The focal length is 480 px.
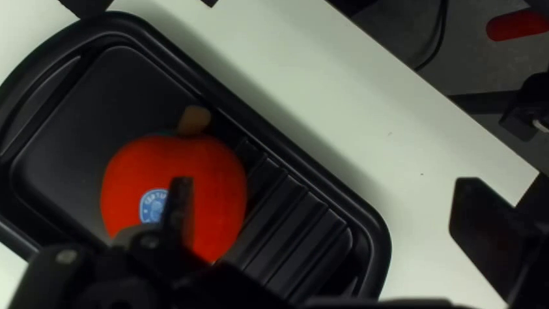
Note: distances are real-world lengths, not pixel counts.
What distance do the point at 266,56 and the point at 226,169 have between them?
95mm

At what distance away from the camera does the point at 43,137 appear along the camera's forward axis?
0.967 feet

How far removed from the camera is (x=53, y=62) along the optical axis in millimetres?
273

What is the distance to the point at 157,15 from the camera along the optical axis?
0.30 meters

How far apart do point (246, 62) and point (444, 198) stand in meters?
0.16

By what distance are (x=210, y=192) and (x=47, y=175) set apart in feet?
0.41

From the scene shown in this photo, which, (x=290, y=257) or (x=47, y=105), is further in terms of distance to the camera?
(x=290, y=257)

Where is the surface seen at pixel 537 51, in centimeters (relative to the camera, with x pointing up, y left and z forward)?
(20.1, -50.9, 97.7)

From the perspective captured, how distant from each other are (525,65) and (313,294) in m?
0.84

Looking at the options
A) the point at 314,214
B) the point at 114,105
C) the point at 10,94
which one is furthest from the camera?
the point at 314,214

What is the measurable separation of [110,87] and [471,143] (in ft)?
0.80

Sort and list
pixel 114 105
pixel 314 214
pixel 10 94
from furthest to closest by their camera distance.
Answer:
pixel 314 214, pixel 114 105, pixel 10 94

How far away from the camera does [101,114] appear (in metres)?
0.30

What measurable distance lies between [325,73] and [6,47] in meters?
0.21

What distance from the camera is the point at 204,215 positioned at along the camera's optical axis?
242mm

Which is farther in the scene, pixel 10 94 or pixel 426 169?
pixel 426 169

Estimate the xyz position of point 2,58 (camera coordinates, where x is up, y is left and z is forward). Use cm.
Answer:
(6.1, 17.4, 28.9)

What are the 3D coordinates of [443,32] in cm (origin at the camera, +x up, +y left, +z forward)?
(23.7, -32.3, 94.7)

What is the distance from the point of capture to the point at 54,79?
28.3 cm

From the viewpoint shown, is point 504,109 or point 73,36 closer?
point 73,36

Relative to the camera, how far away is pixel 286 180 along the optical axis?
319mm

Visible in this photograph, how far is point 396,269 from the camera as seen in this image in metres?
0.34

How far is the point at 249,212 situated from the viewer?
1.043ft
